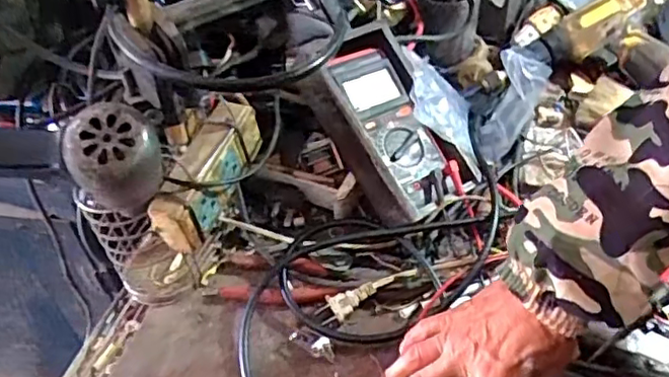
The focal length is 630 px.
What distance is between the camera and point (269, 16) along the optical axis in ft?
2.231

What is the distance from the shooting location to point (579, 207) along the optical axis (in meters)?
0.421

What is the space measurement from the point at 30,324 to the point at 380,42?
0.727 m

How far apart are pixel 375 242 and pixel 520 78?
0.265 metres

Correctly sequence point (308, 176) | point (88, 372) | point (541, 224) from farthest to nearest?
1. point (308, 176)
2. point (88, 372)
3. point (541, 224)

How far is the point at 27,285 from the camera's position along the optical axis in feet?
2.978

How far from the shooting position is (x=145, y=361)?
1.831 feet

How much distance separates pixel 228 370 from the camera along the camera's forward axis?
55.0 centimetres

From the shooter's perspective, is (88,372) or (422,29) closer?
(88,372)

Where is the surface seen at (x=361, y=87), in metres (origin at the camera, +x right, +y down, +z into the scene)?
(0.029, -0.108, 0.676)

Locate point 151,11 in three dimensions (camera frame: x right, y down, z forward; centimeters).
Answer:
(-13.8, -13.3, 47.6)

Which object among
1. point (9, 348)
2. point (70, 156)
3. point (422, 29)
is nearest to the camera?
point (70, 156)

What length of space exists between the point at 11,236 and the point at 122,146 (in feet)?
1.701

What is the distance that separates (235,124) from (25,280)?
530 millimetres

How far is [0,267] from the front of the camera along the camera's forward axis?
2.913ft

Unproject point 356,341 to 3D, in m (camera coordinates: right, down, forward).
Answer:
(0.019, 0.135, 0.558)

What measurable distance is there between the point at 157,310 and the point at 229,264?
0.266 ft

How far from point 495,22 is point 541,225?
50.6 cm

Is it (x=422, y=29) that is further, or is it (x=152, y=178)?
(x=422, y=29)

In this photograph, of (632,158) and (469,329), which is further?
(469,329)

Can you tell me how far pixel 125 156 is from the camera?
1.283ft

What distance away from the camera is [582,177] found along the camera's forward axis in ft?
1.409

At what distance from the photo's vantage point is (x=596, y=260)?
1.374 feet
